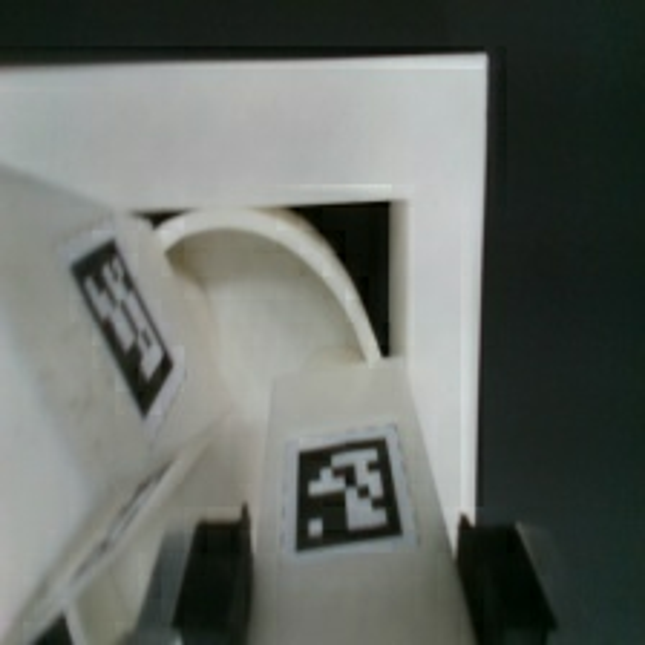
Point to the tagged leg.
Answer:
(349, 485)

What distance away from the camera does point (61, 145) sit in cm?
12.2

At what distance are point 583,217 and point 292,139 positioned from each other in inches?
4.18

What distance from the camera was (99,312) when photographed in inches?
3.77

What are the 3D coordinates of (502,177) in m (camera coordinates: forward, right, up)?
(0.158, 0.061, 0.027)

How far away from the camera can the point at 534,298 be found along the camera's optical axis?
164mm

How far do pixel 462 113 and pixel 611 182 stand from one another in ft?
0.233

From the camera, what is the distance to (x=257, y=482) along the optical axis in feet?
0.522

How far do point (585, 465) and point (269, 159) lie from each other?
135mm

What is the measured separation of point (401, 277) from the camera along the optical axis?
14.0cm

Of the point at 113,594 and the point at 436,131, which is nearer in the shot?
the point at 436,131

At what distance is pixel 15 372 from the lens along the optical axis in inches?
2.80

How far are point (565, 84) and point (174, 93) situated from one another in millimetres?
127

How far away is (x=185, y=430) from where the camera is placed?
0.110 meters

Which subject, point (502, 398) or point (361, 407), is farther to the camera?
point (502, 398)

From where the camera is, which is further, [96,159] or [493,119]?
[493,119]

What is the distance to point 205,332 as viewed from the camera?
147 mm

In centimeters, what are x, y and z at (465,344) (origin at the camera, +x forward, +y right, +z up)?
(13.4, 4.1, -0.4)
